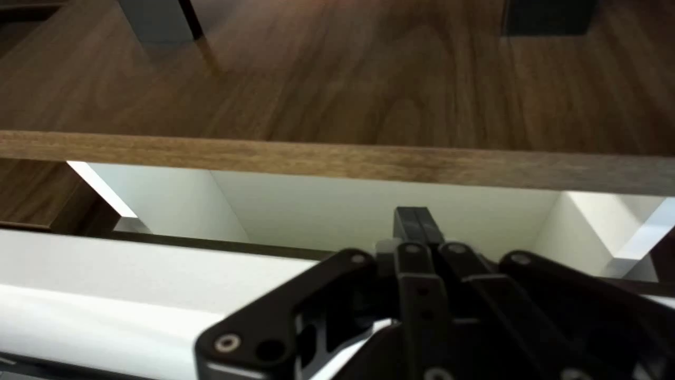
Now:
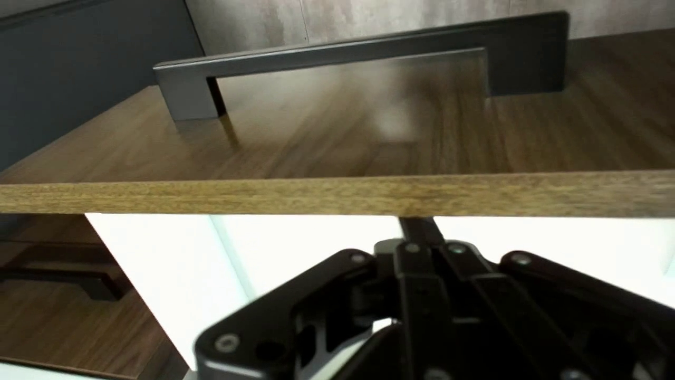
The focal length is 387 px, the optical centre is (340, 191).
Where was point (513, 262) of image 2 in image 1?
on the gripper
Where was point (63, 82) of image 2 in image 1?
out of view
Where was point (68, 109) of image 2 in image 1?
out of view
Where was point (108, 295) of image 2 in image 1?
hidden
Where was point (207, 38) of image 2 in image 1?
out of view
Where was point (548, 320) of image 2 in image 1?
on the gripper
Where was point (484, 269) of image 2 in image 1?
on the gripper
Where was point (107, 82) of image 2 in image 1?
out of view
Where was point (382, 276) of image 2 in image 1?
on the gripper
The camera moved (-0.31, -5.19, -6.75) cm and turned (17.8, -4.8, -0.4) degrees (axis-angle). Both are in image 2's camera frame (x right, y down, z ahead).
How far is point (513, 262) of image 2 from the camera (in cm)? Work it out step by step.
Same point in image 1: it moves with the camera, so can't triangulate
Depth ≈ 11.9 cm
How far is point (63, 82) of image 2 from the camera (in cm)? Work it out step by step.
Same point in image 1: out of view, so can't triangulate
Depth ≈ 65.0 cm
